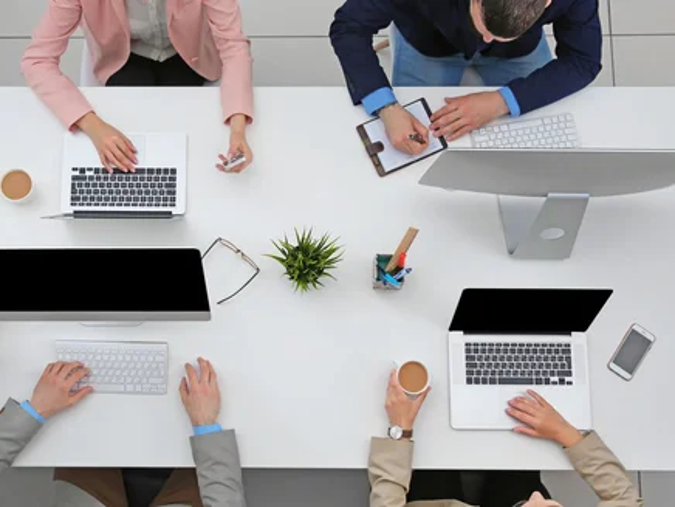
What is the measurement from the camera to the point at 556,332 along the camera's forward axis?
1677mm

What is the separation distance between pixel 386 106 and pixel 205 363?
2.40 ft

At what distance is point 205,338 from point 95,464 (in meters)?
0.36

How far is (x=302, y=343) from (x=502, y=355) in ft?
1.46

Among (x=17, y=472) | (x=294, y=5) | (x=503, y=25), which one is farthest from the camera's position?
(x=294, y=5)

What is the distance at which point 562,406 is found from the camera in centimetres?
165

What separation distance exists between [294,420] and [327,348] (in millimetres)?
174

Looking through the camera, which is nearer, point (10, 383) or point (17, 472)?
point (10, 383)

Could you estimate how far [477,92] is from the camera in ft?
5.92

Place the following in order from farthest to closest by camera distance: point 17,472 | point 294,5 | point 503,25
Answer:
point 294,5, point 17,472, point 503,25

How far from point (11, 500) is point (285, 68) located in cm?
168

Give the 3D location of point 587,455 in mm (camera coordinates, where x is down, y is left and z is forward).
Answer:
(429, -532, 1601)

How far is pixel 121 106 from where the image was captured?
1.76m

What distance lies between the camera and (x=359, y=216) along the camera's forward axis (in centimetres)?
174

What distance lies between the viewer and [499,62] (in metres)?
2.07

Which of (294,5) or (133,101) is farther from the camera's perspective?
(294,5)

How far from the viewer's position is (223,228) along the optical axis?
1.71m

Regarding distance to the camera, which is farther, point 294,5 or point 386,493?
point 294,5

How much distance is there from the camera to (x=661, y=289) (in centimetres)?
174

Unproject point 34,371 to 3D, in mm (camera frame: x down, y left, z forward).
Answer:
(261, 672, 1612)

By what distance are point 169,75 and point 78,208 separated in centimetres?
61

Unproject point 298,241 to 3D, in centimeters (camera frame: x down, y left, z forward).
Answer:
(-3, 9, 168)

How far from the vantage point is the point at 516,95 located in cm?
179
